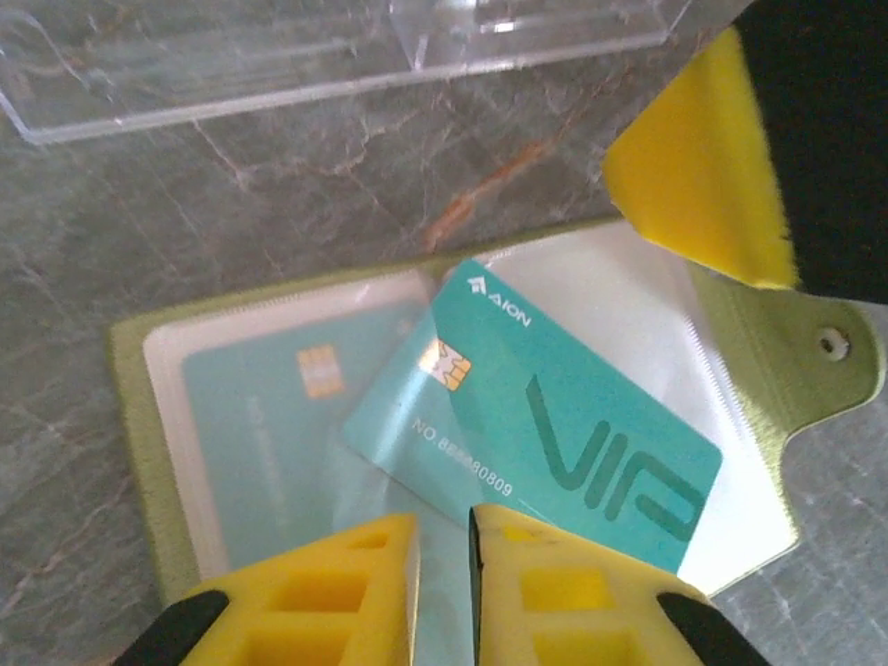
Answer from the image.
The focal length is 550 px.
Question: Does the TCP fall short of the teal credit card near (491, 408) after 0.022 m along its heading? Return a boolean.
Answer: True

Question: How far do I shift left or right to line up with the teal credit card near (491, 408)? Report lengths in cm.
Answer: Estimate: 1.1 cm right.

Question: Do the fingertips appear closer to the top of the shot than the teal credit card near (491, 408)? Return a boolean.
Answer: False.

